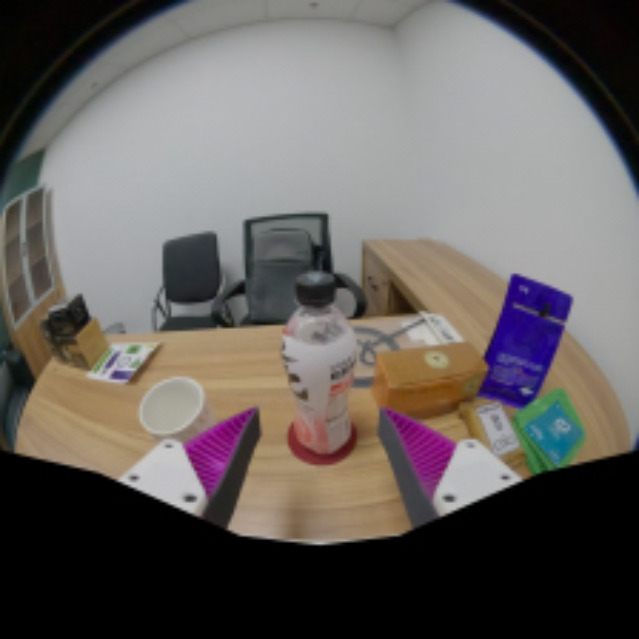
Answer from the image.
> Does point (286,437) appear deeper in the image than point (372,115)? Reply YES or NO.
NO.
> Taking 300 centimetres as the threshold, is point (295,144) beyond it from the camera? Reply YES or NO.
NO.
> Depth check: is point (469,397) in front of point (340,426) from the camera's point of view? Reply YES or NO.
NO.
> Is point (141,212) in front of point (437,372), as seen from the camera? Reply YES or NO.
NO.
